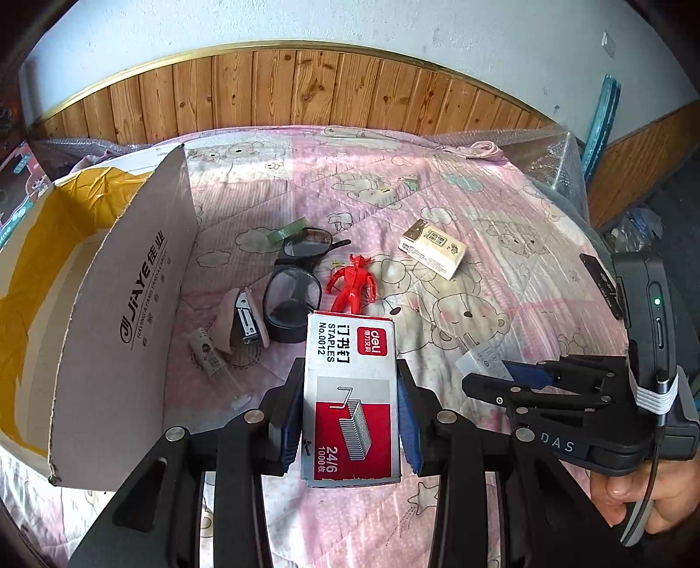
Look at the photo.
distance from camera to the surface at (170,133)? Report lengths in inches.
17.4 in.
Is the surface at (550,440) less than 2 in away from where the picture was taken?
Nope.
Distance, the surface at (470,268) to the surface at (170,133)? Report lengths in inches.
27.0 in.
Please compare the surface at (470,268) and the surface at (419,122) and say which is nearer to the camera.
The surface at (470,268).
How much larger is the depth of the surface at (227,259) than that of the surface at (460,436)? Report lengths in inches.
8.2 in.
